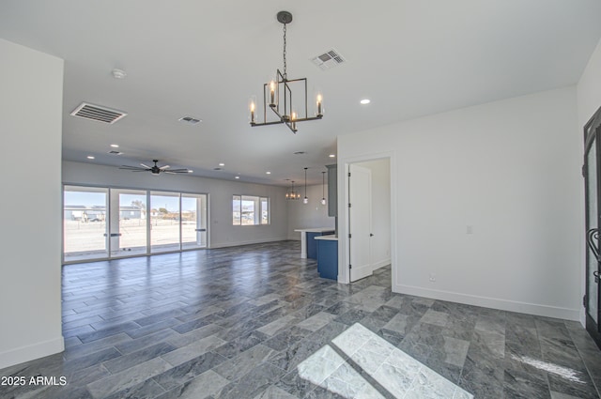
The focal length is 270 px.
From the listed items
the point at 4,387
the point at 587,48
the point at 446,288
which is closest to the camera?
the point at 4,387

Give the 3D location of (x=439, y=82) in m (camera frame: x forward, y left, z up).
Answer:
(3.34, -1.72, 1.45)

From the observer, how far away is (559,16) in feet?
7.33

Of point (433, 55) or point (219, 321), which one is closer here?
point (433, 55)

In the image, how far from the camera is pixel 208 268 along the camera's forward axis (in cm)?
726

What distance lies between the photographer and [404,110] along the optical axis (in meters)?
4.24

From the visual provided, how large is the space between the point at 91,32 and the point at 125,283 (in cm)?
504

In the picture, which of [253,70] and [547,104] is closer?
[253,70]

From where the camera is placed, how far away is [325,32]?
2.41 m

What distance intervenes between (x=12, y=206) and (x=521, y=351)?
521cm

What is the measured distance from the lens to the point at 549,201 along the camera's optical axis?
3.59 metres

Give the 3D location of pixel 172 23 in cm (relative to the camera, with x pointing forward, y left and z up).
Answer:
(229, 109, 150)

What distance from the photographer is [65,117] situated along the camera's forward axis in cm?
445

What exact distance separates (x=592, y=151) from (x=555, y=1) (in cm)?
177

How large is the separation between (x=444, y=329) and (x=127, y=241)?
32.5ft

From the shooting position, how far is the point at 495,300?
3.91 metres

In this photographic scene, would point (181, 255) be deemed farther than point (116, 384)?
Yes

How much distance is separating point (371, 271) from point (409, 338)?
3.18 meters

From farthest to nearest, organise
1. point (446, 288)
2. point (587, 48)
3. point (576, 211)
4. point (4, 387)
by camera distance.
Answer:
point (446, 288), point (576, 211), point (587, 48), point (4, 387)

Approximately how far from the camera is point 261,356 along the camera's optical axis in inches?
107

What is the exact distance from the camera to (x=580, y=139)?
341 cm

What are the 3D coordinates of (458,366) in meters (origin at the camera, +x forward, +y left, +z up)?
(2.51, -1.47, -1.55)

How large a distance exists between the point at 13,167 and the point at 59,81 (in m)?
1.00
